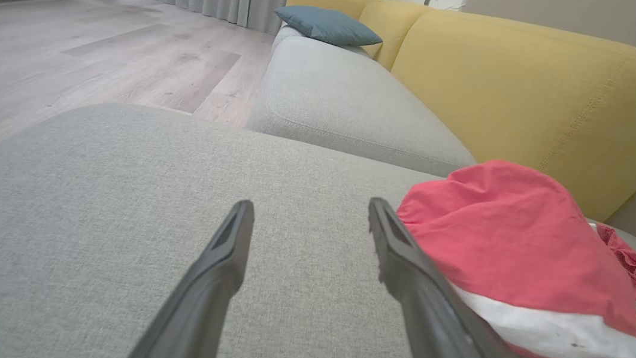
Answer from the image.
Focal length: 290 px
Query: Find which of the garment near (x=512, y=242) and the blue pillow near (x=327, y=24) lies farther from the camera.
Result: The blue pillow
Query: How far back from the lens is point (x=211, y=45)? No need to be exact.
Result: 88 inches
Query: Seen from the camera, which is farther off, point (x=423, y=31) or point (x=30, y=157)?
Result: Point (x=423, y=31)
Query: Find the distance between point (x=294, y=46) and the camera. No need to be exact.
Result: 47 inches
Query: Distance from camera: which is greater, point (x=214, y=206) or point (x=502, y=264)?
Result: Point (x=214, y=206)
